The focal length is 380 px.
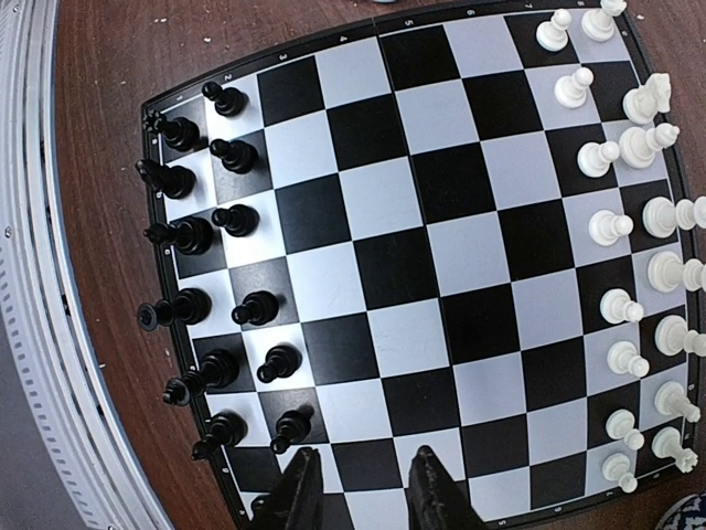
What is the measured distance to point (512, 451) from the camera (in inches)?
6.12

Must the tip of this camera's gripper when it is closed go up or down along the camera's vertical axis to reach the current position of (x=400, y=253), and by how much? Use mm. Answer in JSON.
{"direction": "up", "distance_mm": 58}

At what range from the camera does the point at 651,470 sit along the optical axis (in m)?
0.141

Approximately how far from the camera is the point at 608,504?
147mm

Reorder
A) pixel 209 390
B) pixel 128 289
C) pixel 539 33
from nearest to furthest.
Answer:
pixel 539 33 → pixel 209 390 → pixel 128 289

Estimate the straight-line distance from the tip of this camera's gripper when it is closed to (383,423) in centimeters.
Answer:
7.7

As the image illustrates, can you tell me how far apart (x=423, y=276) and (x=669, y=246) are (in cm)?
12.5

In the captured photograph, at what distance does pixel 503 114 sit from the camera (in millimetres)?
151

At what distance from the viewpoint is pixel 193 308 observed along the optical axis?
169 millimetres

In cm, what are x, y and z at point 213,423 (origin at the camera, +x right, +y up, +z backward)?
(-7.5, -8.3, -17.1)

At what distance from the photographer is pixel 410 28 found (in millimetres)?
156

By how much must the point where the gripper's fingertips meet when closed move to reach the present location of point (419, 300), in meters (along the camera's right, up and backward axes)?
(0.025, 0.038, -0.068)

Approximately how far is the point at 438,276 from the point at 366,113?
80 millimetres

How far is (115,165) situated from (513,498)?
1.013 feet

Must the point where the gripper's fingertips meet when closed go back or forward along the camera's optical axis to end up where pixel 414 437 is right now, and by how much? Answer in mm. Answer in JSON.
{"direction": "forward", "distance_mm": 71}

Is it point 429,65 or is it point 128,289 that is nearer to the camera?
point 429,65

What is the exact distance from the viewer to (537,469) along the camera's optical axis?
0.154 m

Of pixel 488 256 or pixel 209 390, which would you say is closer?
pixel 488 256

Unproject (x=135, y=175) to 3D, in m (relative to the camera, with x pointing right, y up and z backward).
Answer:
(-0.141, 0.055, -0.203)

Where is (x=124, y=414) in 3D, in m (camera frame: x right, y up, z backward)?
(-0.166, -0.108, -0.215)

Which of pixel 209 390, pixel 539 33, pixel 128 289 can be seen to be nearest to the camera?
pixel 539 33

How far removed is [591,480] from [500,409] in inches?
2.98

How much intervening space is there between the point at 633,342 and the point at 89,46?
0.411 m

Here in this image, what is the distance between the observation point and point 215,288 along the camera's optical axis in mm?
177

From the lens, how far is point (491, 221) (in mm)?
154

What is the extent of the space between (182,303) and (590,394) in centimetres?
20.2

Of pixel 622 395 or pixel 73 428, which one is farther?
pixel 73 428
